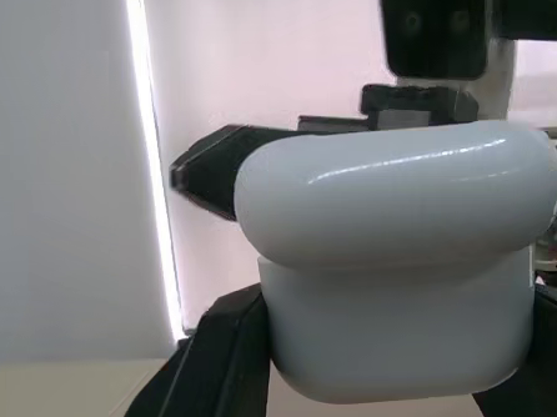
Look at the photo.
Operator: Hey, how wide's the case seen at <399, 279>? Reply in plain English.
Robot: From the image, the width of the case seen at <399, 279> is estimated at 0.049 metres.
